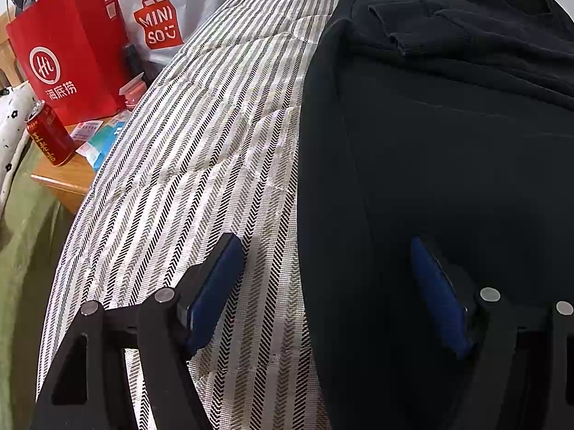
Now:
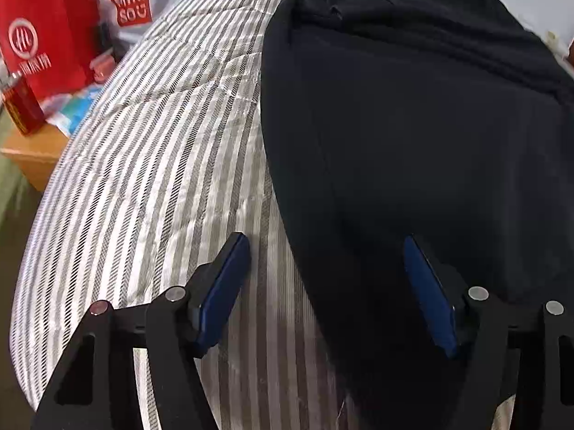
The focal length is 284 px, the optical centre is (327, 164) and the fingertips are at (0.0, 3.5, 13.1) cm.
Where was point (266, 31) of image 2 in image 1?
[308, 72]
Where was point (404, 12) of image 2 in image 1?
[479, 41]
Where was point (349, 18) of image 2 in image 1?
[412, 52]
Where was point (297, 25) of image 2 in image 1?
[346, 64]
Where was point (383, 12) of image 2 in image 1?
[454, 42]
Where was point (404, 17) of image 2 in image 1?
[478, 48]
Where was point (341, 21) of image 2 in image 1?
[403, 56]
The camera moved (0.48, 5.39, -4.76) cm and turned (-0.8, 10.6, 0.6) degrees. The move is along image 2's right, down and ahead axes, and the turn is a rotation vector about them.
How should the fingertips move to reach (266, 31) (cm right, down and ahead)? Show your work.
Match in image 1: (308, 72)
Lens distortion: too large to triangulate
Estimated depth ≈ 20.9 cm
Right of the camera ≈ -5.0 cm
Down from the camera ≈ -10.8 cm
From the fingertips = (right, down, depth) − fingertips = (-5.0, -10.8, 20.9) − (0.0, 3.5, 13.1) = (-5.0, -14.3, 7.8) cm
Between the fingers? no
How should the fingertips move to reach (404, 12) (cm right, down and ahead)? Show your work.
Match in image 1: (479, 41)
Lens distortion: too large to triangulate
Estimated depth ≈ 25.4 cm
Right of the camera ≈ 7.9 cm
Down from the camera ≈ -15.7 cm
From the fingertips = (right, down, depth) − fingertips = (7.9, -15.7, 25.4) − (0.0, 3.5, 13.1) = (7.9, -19.2, 12.3) cm
Between the fingers? no
